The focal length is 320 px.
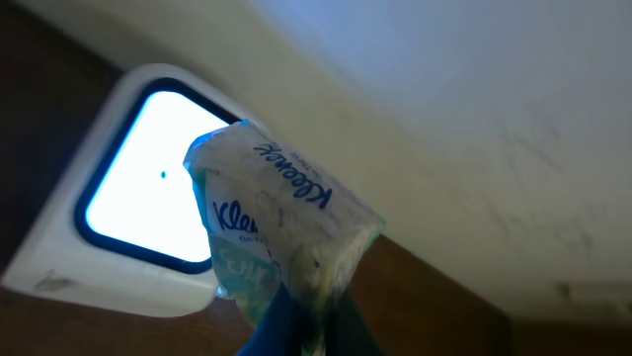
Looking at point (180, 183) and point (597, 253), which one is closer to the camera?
point (180, 183)

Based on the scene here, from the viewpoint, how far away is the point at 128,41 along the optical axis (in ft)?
0.686

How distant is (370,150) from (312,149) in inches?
1.97

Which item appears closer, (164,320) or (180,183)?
(180,183)

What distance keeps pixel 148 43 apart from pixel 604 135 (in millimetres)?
305

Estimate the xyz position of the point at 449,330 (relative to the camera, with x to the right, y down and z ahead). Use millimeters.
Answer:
(203, 228, 472)

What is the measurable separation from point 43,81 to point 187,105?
0.359 ft

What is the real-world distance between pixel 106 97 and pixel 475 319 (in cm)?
60.5

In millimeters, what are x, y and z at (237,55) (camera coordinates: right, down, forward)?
(-48, -77, 204)

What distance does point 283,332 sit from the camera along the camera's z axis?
0.063 m

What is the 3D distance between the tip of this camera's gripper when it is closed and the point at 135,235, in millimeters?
100

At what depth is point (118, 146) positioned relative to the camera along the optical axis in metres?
0.146

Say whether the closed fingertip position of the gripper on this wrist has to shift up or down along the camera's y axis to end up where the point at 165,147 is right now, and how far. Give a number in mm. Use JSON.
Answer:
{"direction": "up", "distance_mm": 49}

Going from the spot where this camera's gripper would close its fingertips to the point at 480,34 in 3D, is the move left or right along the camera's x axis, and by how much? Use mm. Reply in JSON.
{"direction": "right", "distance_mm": 87}

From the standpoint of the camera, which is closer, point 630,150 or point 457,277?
point 630,150

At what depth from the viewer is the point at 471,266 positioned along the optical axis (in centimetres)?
45.8

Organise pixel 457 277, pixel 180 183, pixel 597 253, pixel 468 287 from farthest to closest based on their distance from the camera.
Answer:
1. pixel 468 287
2. pixel 457 277
3. pixel 597 253
4. pixel 180 183

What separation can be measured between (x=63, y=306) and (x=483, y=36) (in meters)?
0.271

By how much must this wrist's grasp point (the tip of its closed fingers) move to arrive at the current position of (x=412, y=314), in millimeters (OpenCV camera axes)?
(128, 143, 318)

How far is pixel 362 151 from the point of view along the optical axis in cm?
27.0

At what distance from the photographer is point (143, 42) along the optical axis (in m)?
0.208

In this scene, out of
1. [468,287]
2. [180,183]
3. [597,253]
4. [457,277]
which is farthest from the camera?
[468,287]

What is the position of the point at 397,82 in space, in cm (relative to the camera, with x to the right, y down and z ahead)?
(5.3, -5.9, 20.1)

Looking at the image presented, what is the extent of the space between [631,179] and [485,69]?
6.50 inches

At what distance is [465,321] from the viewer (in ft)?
1.679

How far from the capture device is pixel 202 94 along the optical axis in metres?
0.169

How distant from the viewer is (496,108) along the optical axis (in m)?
0.204
